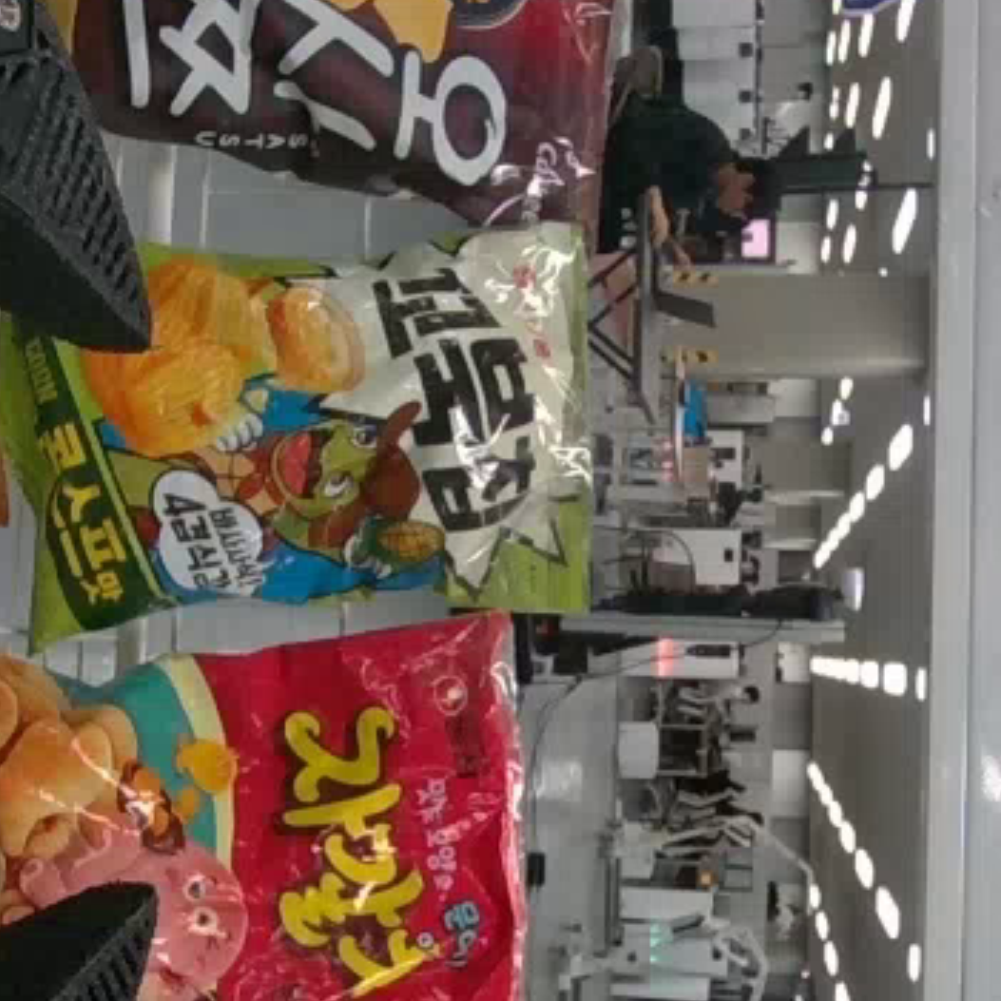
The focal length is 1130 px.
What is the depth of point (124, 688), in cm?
40.3
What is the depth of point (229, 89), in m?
0.42
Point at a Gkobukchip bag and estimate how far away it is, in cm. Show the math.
Position in the image: (343, 432)
Endpoints: (9, 450), (587, 413)
Span in pixels = √((587 - 9)² + (450 - 413)²) = 579 px
Real span ≈ 22.0 cm
Distance from the camera = focal length · real span / span in pixels = 1130 · 22.0 / 579 = 42.9 cm
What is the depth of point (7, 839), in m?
0.36
